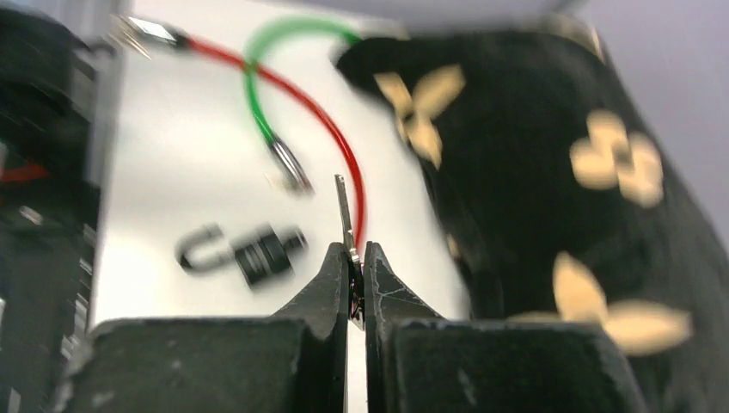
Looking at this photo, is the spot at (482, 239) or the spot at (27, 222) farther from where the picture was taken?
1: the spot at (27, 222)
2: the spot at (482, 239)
2
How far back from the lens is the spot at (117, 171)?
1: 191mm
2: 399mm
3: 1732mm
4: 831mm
2
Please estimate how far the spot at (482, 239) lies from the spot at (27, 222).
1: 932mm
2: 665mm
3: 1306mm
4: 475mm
4
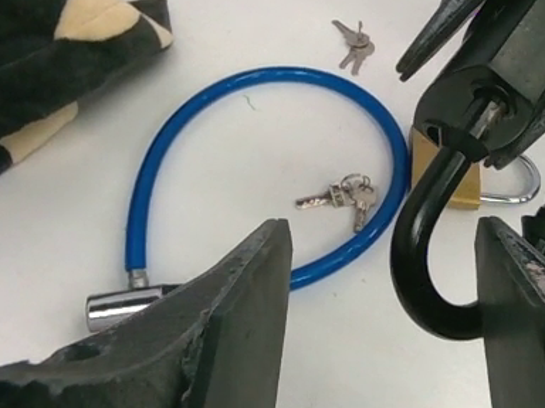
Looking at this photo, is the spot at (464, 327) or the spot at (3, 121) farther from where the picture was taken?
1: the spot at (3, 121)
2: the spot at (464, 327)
1
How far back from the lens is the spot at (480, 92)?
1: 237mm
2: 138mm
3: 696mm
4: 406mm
2
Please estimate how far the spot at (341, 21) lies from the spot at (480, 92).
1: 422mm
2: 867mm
1
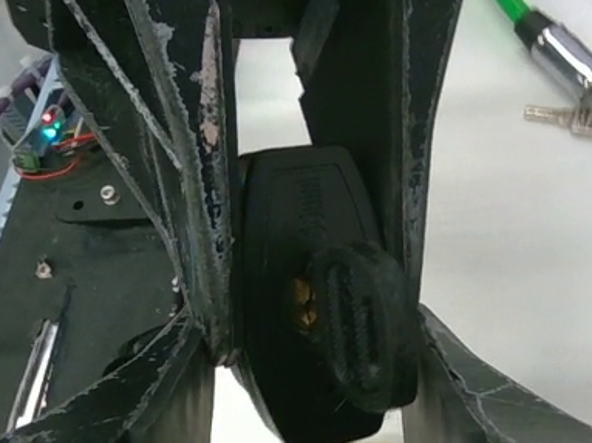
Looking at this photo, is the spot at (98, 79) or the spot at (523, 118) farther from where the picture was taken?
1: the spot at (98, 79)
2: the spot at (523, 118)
2
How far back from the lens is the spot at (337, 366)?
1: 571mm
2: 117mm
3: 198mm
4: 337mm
2
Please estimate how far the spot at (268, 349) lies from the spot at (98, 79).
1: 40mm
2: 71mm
2
